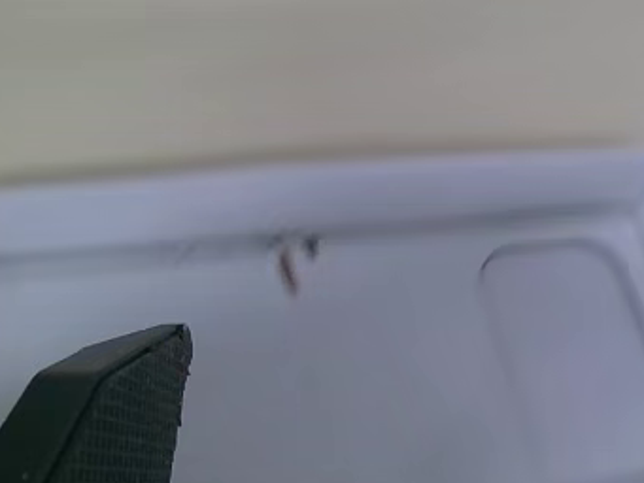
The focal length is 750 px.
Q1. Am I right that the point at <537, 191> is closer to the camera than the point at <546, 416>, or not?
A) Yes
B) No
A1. B

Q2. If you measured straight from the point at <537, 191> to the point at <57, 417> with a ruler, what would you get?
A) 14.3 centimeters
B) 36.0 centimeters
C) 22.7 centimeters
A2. A

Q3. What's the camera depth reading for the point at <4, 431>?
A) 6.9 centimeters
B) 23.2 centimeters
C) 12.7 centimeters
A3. A

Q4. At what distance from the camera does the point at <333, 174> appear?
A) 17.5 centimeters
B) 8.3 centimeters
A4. A

